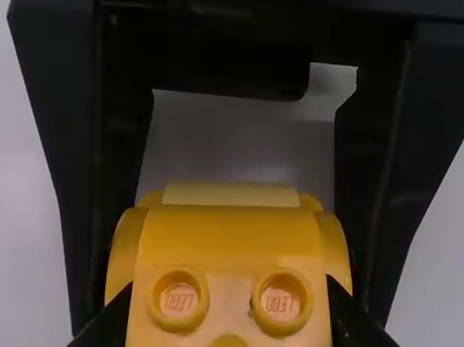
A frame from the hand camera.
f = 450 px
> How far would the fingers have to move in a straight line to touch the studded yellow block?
~25 mm
